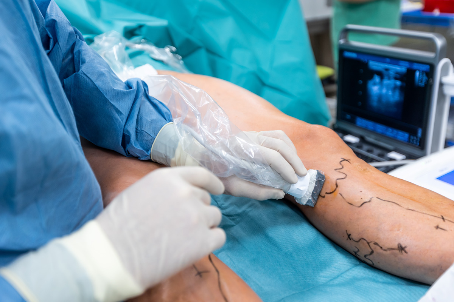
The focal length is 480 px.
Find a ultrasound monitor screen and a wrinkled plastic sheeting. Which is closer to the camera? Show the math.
Ultrasound monitor screen: at (385, 95), depth ≈ 114.1 cm
Wrinkled plastic sheeting: at (196, 119), depth ≈ 82.5 cm
Depths: 82.5 < 114.1
Closer: wrinkled plastic sheeting
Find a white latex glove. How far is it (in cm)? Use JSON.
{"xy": [233, 184], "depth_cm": 78.1}
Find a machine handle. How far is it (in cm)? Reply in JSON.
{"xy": [397, 33], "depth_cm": 107.5}
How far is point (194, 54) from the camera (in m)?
1.27
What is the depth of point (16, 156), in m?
0.57
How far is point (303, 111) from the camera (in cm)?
124.0
